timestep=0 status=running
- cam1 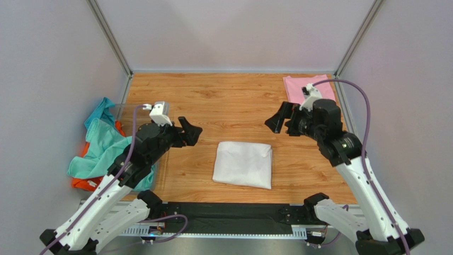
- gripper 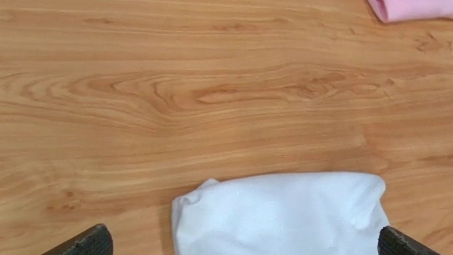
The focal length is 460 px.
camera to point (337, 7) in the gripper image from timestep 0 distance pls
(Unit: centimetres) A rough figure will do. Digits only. 62
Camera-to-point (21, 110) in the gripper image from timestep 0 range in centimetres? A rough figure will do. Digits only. 39
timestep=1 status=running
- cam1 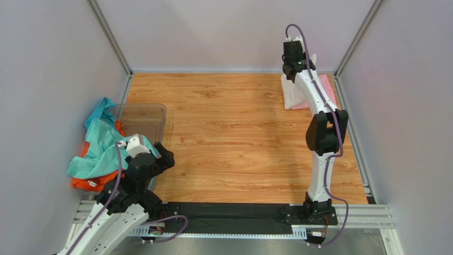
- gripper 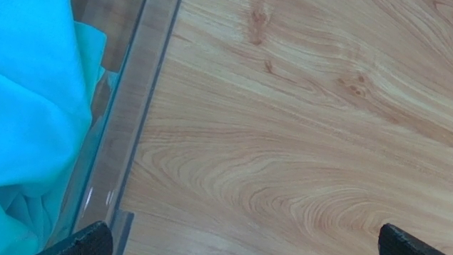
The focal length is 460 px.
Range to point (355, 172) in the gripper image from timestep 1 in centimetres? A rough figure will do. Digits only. 34
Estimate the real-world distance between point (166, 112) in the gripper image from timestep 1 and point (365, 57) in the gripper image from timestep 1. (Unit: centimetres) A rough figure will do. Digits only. 17
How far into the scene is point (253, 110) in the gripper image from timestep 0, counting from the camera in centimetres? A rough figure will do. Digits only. 49
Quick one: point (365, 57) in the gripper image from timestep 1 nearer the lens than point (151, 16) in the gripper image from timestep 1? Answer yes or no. No.
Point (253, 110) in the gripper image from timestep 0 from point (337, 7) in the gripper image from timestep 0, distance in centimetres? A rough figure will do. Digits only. 22
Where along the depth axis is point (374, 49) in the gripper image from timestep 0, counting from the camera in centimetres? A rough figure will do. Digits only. 62
